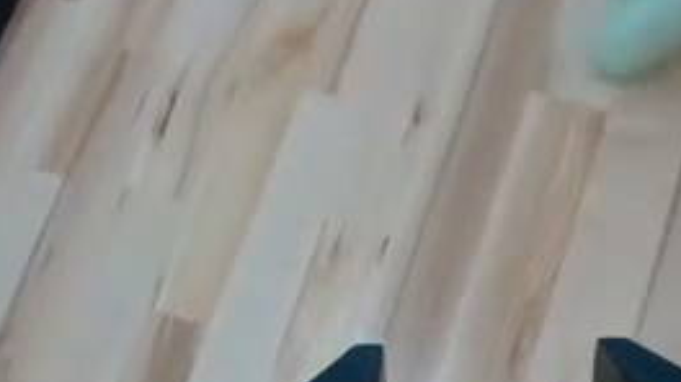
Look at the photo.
Does point column 352, row 125 fall at a range of less than 30 centimeters from the camera? (Y/N)
Answer: N
Does point column 223, row 223 fall at a range of less than 80 centimeters from the camera? (Y/N)
Answer: Y
Does point column 641, row 21 fall at a range of less than 30 centimeters from the camera? (Y/N)
Answer: N
Does point column 269, row 171 fall at a range of less than 70 centimeters from the camera? (Y/N)
Answer: Y
Does point column 24, row 202 fall at a range of less than 23 centimeters from the camera? (Y/N)
Answer: N
Does point column 383, row 231 fall at a range of less than 85 centimeters from the camera? (Y/N)
Answer: Y
From the camera, how far is point column 597, row 231?
Answer: 42.0 centimeters
